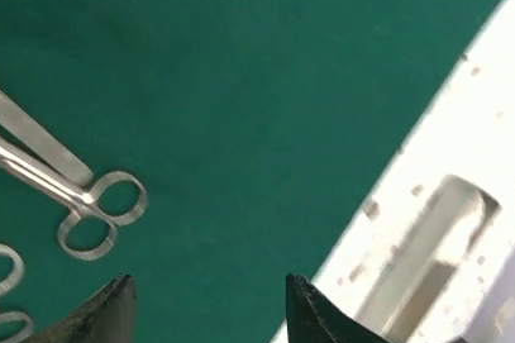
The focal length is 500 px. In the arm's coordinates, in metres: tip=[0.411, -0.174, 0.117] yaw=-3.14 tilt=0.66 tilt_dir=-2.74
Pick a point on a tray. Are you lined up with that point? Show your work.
Tray: at (433, 252)
Going straight down, the gripper lands at: (83, 147)
Error right in the image ≈ 0.306 m
Error up in the image ≈ -0.199 m
Image right, in the arm's axes = (cos(yaw), sin(yaw)) = (cos(-3.14), sin(-3.14)) = (-1.000, -0.002)
Image up, in the arm's axes = (-sin(yaw), cos(yaw)) = (0.002, -1.000)
Move = error right × image right + error up × image up = 0.306 × (-1.000, -0.002) + (-0.199) × (0.002, -1.000) = (-0.306, 0.198) m
Goal = tip + move = (0.411, -0.174) + (-0.306, 0.198) = (0.105, 0.024) m
Distance to move = √((-0.306)² + 0.198²) = 0.364 m
Lined up (within 0.02 m)? 0.364 ≥ 0.02, so no
